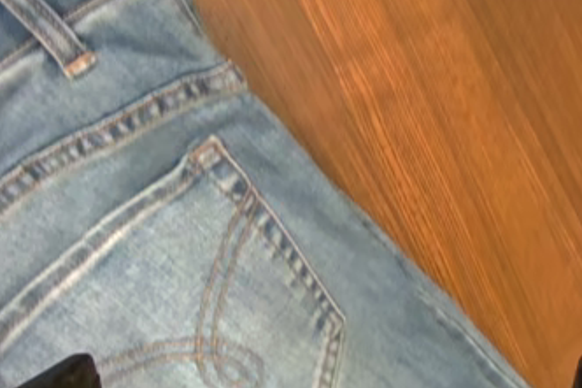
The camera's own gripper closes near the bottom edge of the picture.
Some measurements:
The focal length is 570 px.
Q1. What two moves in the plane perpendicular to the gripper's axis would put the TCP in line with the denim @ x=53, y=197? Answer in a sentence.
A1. Move 128 mm to the left and 46 mm down.

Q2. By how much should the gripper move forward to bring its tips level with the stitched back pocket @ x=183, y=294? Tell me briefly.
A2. Approximately 152 mm.

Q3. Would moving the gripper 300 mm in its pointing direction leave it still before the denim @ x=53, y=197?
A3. no

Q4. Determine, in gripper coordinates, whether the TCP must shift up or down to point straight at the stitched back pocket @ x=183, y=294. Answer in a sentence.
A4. Shift down.

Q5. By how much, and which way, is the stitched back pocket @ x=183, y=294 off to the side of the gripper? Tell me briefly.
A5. Maybe 76 mm to the left.

